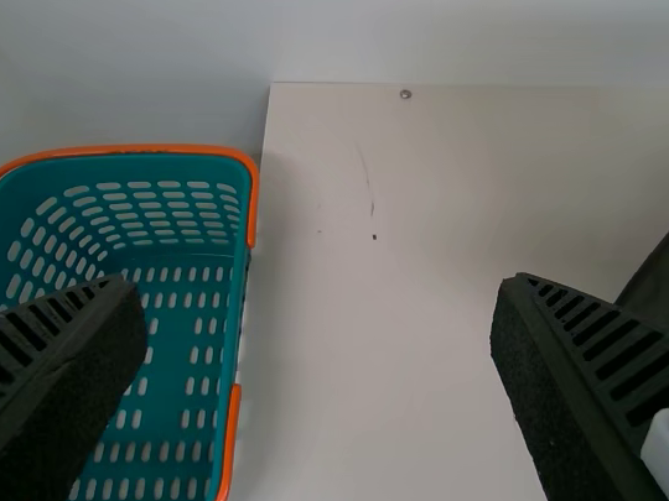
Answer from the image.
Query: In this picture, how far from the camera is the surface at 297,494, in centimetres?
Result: Roughly 39.8 centimetres
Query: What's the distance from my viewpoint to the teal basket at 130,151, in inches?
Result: Roughly 20.6 inches
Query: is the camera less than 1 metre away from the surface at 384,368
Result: Yes
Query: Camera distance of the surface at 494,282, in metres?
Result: Roughly 0.481 metres
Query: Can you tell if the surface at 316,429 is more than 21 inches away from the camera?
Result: No
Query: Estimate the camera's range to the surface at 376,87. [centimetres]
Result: Roughly 60.9 centimetres
